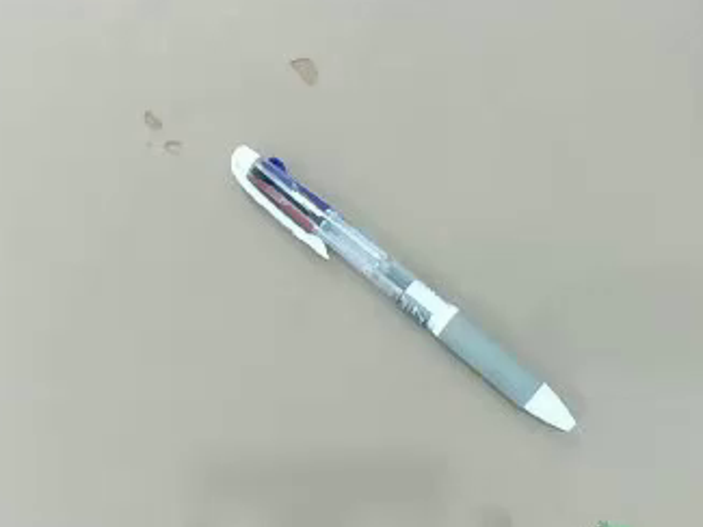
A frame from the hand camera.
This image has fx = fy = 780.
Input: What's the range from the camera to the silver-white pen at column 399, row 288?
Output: 9.6 in
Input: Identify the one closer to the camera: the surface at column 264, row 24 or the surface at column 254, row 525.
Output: the surface at column 254, row 525
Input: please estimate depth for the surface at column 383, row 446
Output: 9.5 in
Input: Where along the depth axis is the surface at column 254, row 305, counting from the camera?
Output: 10.1 in
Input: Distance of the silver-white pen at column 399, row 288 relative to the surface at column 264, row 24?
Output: 4.4 in
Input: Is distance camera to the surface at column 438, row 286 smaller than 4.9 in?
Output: nope
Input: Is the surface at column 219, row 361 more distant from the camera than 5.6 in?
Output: yep
